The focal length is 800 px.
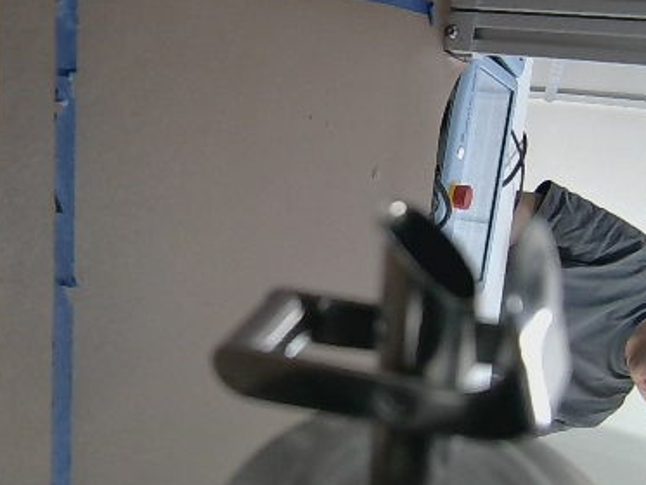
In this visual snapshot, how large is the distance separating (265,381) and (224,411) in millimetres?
270

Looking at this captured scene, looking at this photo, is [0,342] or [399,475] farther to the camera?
[0,342]

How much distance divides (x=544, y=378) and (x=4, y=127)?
0.648ft

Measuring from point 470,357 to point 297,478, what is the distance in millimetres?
62

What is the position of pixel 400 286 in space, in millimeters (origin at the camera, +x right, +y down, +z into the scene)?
(15, 9, 159)

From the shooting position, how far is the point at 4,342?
11.20 inches

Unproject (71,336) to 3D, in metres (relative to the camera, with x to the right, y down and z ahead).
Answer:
(-0.099, 0.037, 0.315)

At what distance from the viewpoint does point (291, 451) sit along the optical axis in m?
0.203

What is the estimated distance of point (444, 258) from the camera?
0.157m

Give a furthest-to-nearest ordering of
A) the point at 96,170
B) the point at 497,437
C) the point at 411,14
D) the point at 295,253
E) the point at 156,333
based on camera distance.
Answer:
1. the point at 411,14
2. the point at 295,253
3. the point at 156,333
4. the point at 96,170
5. the point at 497,437

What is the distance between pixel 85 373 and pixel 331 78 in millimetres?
228

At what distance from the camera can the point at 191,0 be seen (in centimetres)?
34.1

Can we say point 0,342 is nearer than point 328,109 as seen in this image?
Yes

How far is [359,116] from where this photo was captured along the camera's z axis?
50.8cm

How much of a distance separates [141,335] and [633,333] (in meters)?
1.433

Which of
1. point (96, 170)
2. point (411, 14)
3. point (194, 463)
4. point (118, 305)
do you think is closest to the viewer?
point (96, 170)

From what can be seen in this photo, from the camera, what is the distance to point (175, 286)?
36.9 cm

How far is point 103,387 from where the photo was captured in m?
0.338

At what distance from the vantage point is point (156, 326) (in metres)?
0.363

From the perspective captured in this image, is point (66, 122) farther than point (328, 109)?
No

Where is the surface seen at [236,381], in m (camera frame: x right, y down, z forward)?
(-0.019, 0.030, 0.173)

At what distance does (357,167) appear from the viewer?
520mm
